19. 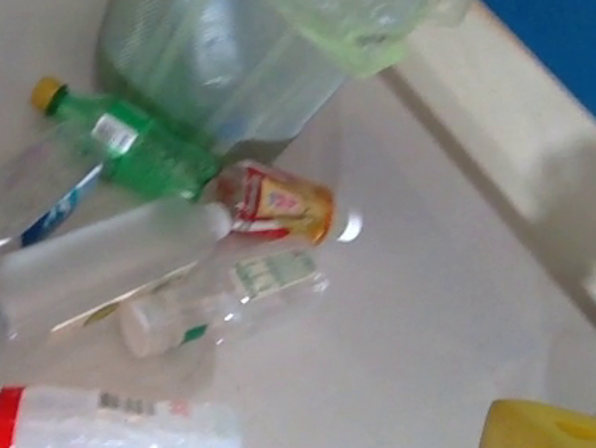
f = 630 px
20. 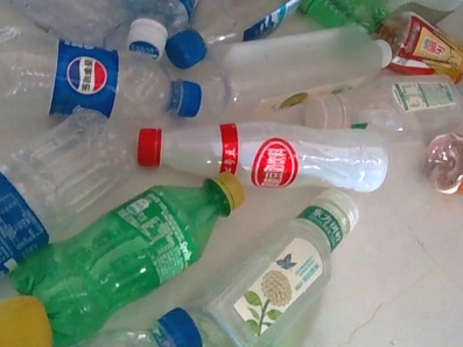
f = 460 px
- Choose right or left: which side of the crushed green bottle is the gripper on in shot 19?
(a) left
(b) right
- b
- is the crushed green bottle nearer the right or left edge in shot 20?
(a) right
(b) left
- a
